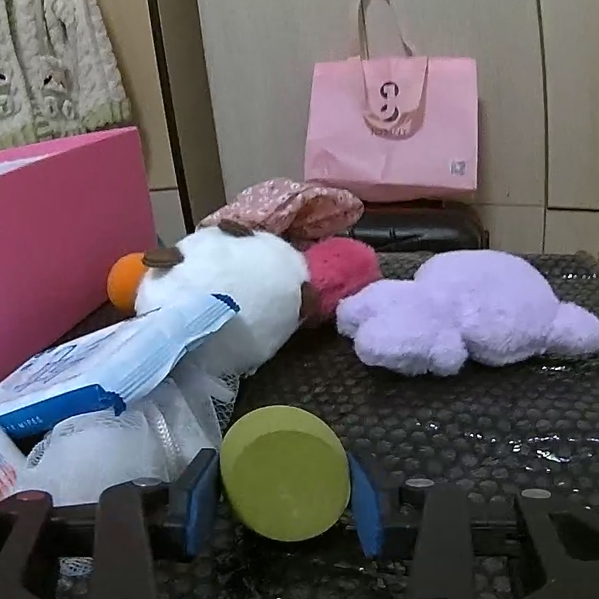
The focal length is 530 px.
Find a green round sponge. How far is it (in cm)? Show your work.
Pixel: (286, 476)
Edge pixels: (264, 407), (307, 539)
Span in pixels = sqrt((307 - 264)^2 + (539 - 407)^2) = 139 px
Real span: about 3.8 cm
Distance from the camera = focal length * real span / span in pixels = 530 * 3.8 / 139 = 14.5 cm
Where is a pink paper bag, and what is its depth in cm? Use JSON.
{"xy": [393, 127], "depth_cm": 87.5}
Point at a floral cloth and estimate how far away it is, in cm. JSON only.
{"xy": [297, 205], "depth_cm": 27.0}
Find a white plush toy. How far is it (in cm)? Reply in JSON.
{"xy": [232, 284], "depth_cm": 22.0}
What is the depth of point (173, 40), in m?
1.161
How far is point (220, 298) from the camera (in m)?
0.214
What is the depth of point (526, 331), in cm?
20.8
